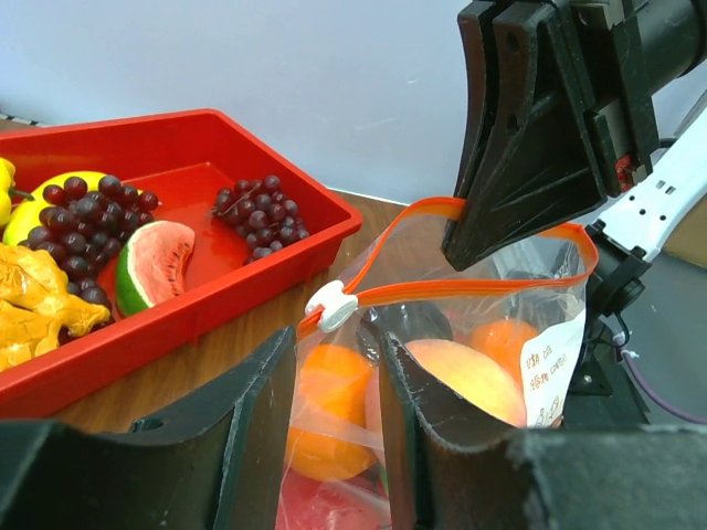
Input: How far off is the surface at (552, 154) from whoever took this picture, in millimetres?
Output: It's roughly 197 mm from the lens.
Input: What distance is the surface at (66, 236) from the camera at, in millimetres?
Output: It's roughly 372 mm from the lens.
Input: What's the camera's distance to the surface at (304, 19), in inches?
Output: 22.5 in or so.
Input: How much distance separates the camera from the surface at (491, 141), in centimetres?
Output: About 19.9 cm from the camera.
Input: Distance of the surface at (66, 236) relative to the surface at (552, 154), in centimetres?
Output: It's about 38.7 cm.
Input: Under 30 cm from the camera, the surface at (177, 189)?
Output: no
